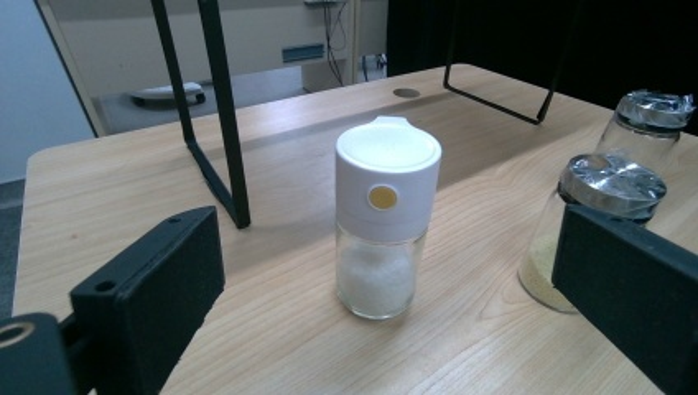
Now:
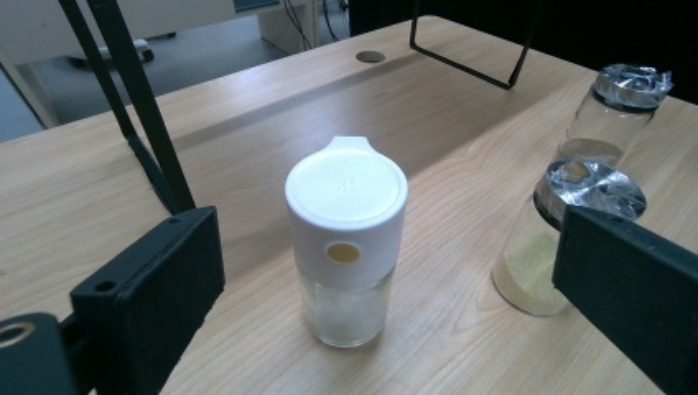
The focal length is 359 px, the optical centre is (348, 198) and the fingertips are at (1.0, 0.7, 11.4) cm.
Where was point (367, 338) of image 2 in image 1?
[395, 311]
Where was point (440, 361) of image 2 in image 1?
[465, 342]
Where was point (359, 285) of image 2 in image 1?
[394, 238]
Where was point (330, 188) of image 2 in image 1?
[375, 145]
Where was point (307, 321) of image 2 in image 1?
[337, 297]
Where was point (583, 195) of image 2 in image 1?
[605, 180]
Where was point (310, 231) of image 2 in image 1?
[355, 174]
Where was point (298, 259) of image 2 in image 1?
[340, 211]
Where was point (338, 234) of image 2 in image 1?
[380, 177]
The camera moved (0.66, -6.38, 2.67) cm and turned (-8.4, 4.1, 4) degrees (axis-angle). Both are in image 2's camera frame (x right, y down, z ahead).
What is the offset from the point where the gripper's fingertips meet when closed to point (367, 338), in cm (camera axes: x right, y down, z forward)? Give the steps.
In image 1: (395, 311)
Lens distortion: small
With the camera's turn undone = (395, 311) rotated by (8.4, -4.1, -4) degrees = (374, 252)
Shift in y = 252 − 338 = -86 px
Pixels from centre = 252 − 198 = 54 px
Depth = (focal length × move down − pixels from centre × move ahead) ÷ shift = (359 × (-6.38) − 54 × 2.67) ÷ (-86) = (-2290.42 − 144.18) ÷ (-86) = -2434.6 ÷ (-86) = 28.3 cm
Right of the camera = (x − centre x) × depth ÷ focal length = (367 − 348) × 28.3 ÷ 359 = 1.5 cm
Down from the camera = (y − centre y) × depth ÷ focal length = (338 − 198) × 28.3 ÷ 359 = 11.0 cm
Offset = (right, down, depth) − fingertips = (1.5, 11.0, 28.3) − (1.0, 0.7, 11.4) = (0.5, 10.3, 16.9) cm
Between the fingers? no
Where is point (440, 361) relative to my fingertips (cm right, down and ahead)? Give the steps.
In image 1: (465, 342)
Lens distortion: small
With the camera's turn undone = (465, 342) rotated by (8.4, -4.1, -4) degrees = (440, 275)
Shift in y = 275 − 361 = -86 px
Pixels from centre = 275 − 198 = 77 px
Depth = (focal length × move down − pixels from centre × move ahead) ÷ shift = (359 × (-6.38) − 77 × 2.67) ÷ (-86) = (-2290.42 − 205.59) ÷ (-86) = -2496.01 ÷ (-86) = 29.0 cm
Right of the camera = (x − centre x) × depth ÷ focal length = (440 − 348) × 29.0 ÷ 359 = 7.4 cm
Down from the camera = (y − centre y) × depth ÷ focal length = (361 − 198) × 29.0 ÷ 359 = 13.2 cm
Offset = (right, down, depth) − fingertips = (7.4, 13.2, 29.0) − (1.0, 0.7, 11.4) = (6.4, 12.5, 17.6) cm
Between the fingers? no
